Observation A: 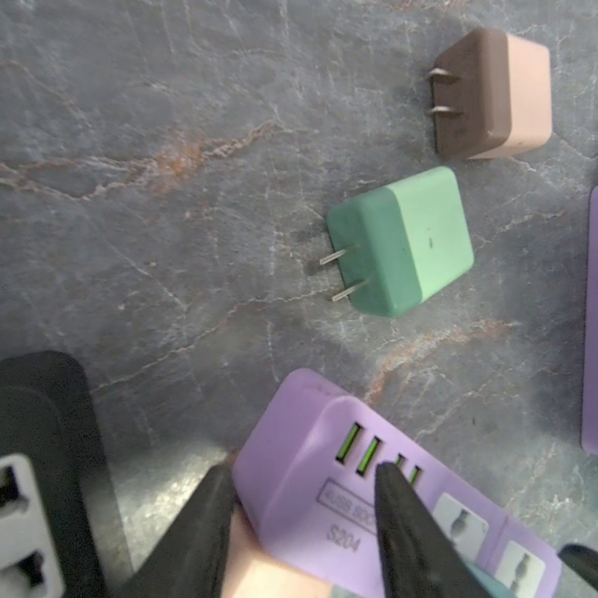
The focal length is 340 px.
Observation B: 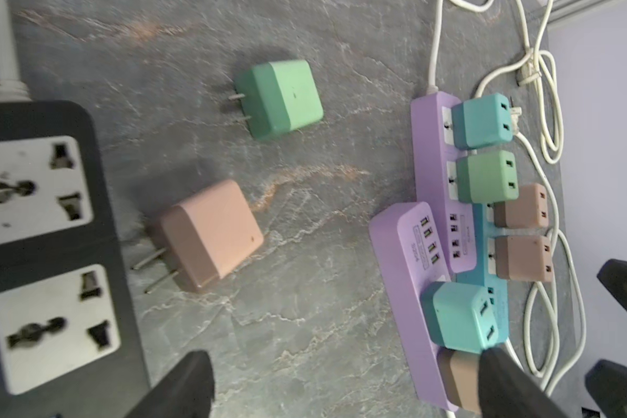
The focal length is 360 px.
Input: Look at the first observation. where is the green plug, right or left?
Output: right
